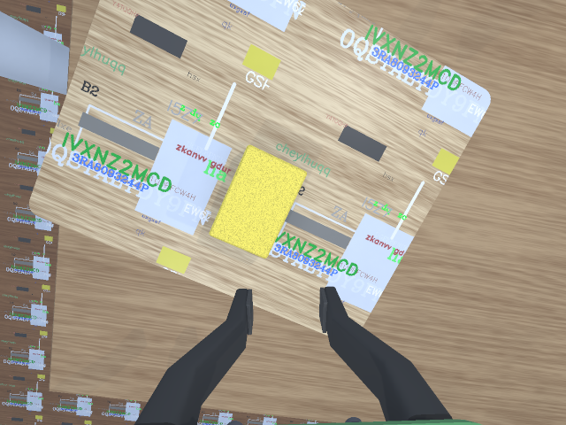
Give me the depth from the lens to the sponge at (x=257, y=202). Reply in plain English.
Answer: I'd estimate 322 mm.
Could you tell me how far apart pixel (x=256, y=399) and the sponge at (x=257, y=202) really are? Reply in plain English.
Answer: About 279 mm.
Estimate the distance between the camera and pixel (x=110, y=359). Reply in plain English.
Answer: Roughly 388 mm.
